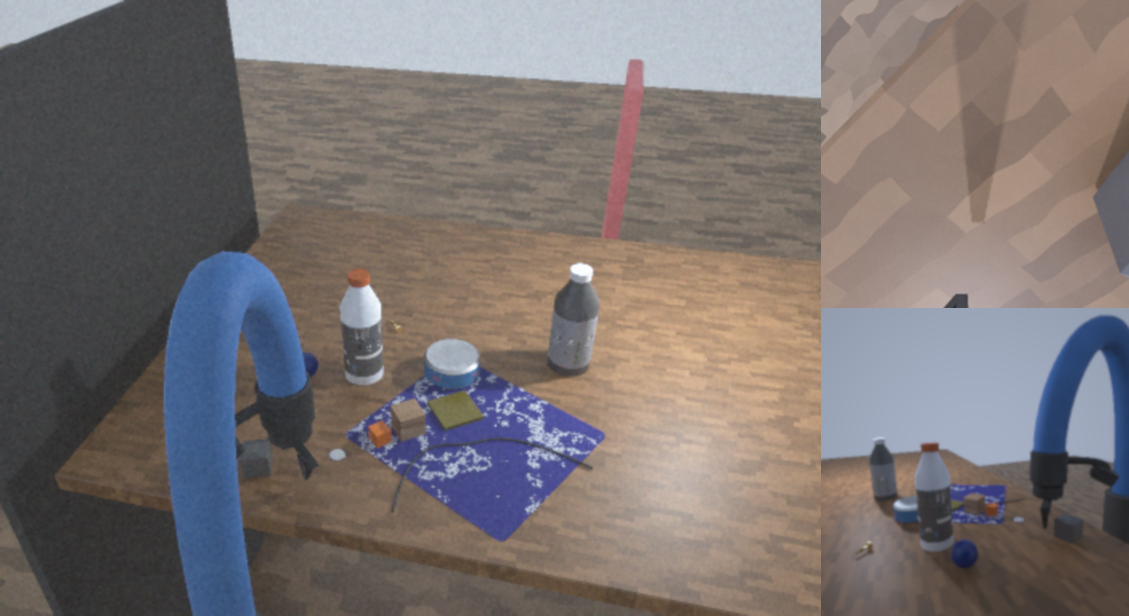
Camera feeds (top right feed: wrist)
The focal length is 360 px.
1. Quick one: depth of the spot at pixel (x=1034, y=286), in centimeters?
12.2 cm
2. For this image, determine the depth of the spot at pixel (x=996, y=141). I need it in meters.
0.101 m
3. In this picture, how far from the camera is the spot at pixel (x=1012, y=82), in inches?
3.7 in
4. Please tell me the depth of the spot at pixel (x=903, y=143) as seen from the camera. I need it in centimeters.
10.5 cm
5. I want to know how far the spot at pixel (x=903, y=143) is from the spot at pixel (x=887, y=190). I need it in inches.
0.7 in
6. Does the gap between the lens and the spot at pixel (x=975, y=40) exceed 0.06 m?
Yes
